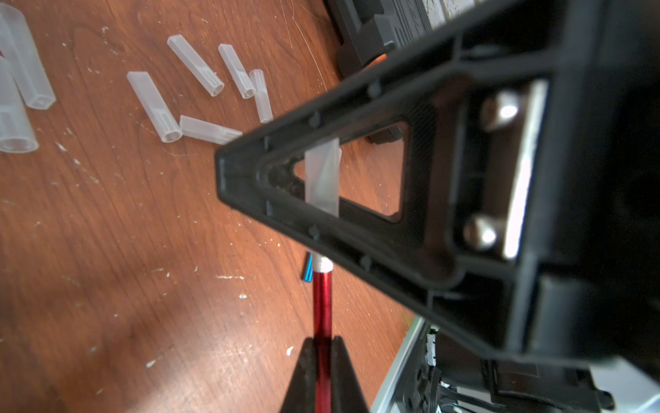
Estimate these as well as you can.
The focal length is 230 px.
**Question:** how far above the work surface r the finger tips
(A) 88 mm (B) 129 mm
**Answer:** A

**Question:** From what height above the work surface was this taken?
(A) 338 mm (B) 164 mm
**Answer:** B

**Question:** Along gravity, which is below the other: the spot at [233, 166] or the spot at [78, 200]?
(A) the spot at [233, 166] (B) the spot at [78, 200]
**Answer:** B

